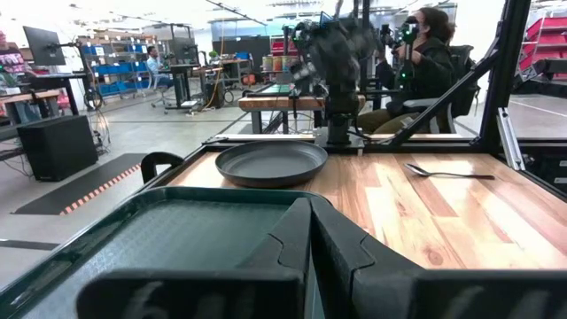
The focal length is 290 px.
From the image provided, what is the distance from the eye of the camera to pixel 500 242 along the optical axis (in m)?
0.382

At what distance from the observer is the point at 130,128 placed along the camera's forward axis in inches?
189.43

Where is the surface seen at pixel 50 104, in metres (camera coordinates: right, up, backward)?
(-2.853, 0.701, -3.448)

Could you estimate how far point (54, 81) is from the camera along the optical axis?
3.570 metres

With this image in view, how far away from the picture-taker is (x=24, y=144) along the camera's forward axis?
293.7 cm

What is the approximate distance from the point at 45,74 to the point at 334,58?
448.7 centimetres

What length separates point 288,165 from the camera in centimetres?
68.9

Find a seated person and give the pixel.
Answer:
[425,61]

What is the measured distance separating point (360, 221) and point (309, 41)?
35.7cm

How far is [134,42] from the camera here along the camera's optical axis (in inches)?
205.72

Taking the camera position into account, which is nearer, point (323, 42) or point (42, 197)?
point (323, 42)

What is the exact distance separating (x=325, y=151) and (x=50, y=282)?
0.536 meters

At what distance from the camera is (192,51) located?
546.0 centimetres

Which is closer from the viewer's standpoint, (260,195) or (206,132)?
(260,195)

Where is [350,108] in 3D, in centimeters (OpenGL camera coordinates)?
(15.8, 13.0, -70.0)

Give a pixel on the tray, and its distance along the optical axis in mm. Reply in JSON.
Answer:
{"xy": [133, 257], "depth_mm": 373}

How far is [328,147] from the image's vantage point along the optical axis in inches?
29.40

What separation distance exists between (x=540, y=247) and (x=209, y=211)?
47.4 centimetres
